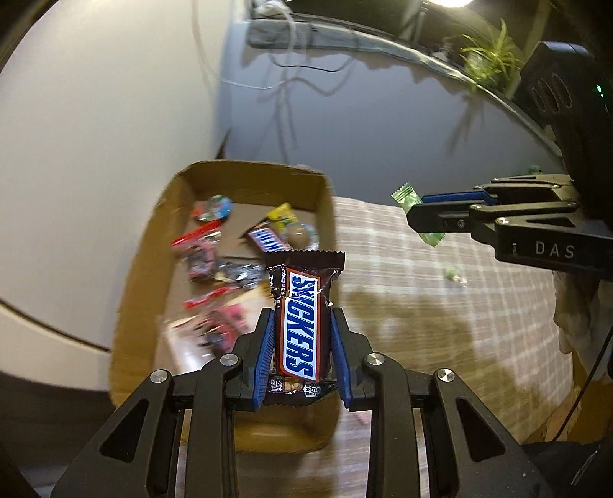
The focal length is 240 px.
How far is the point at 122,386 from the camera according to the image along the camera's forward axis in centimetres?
12.3

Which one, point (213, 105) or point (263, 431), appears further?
point (213, 105)

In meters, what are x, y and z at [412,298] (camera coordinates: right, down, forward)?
(0.128, 0.048, 0.248)

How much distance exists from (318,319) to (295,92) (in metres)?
0.606

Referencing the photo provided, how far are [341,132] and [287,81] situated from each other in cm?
21.8

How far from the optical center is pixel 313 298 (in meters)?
0.111

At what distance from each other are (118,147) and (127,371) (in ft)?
0.661

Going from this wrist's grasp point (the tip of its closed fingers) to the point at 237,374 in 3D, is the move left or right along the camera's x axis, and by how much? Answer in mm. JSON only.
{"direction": "left", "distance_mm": 22}

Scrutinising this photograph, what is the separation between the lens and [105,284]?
0.558ft

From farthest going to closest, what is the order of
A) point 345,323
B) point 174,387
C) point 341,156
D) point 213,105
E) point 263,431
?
1. point 341,156
2. point 213,105
3. point 263,431
4. point 345,323
5. point 174,387

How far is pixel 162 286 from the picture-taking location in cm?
20.0

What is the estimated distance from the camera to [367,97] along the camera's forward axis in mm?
515

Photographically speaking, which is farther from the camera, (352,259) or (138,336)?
(352,259)

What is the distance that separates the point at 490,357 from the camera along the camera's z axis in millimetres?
218

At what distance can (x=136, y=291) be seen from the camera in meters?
0.161

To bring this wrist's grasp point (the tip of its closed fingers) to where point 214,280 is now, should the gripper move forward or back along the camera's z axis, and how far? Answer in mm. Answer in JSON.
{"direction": "forward", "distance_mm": 72}

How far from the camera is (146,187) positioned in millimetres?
237

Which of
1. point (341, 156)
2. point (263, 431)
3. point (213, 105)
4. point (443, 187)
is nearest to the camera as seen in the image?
point (263, 431)

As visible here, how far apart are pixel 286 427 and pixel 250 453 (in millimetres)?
42

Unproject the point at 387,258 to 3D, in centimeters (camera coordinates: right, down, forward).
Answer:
(10.4, 0.2, 27.1)

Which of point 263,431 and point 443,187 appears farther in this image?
point 443,187

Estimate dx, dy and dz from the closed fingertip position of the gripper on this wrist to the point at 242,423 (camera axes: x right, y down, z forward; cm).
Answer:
(-4.8, 10.5, 2.9)

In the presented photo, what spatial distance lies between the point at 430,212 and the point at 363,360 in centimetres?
9.7

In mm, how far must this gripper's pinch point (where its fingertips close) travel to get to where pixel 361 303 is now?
124

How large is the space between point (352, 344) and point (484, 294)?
0.304 metres

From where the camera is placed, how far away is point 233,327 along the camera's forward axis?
0.172 m

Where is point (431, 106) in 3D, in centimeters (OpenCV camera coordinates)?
(37.7, -43.1, 50.8)
